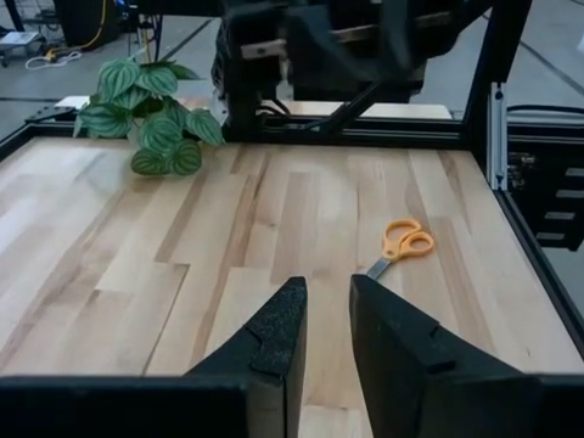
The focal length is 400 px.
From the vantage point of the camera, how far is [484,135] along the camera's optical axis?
1.894 feet

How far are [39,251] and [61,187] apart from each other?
13.3cm

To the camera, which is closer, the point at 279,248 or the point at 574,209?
the point at 279,248

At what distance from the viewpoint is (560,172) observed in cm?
61.1

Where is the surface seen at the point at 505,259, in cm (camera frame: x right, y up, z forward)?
(22.9, -4.4, 42.1)

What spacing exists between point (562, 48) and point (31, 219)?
4860mm

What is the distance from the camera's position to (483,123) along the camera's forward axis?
0.57 metres

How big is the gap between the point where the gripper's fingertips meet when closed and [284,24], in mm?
238

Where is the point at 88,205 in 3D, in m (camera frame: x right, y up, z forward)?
(-0.265, 0.018, 0.509)

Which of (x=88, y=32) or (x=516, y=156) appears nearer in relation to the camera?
(x=516, y=156)

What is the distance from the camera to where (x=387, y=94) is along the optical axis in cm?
57.3

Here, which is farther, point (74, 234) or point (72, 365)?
point (74, 234)

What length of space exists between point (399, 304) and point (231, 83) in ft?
1.84

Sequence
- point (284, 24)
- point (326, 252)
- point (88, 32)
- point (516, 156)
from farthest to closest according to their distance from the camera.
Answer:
point (88, 32) > point (516, 156) > point (326, 252) > point (284, 24)

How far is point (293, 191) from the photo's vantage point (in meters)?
0.53

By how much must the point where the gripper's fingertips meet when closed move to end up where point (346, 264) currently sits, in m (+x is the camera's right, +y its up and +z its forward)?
(0.047, -0.029, 0.310)

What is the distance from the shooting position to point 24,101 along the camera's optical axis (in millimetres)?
3240

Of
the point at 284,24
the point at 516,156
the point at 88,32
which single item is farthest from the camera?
the point at 88,32

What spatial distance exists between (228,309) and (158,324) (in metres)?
0.06

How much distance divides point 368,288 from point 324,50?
0.725 feet

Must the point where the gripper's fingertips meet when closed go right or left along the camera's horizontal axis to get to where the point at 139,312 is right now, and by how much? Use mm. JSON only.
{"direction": "left", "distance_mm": 155}

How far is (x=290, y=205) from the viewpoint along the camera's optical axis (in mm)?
505

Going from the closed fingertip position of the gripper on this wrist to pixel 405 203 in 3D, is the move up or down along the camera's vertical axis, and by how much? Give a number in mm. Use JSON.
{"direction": "up", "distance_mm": 39}

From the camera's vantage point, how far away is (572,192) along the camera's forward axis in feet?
2.06

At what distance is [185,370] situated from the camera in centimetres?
32.2

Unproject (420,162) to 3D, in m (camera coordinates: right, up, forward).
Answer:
(0.190, 0.084, 0.586)

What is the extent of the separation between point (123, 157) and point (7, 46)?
4.60 m
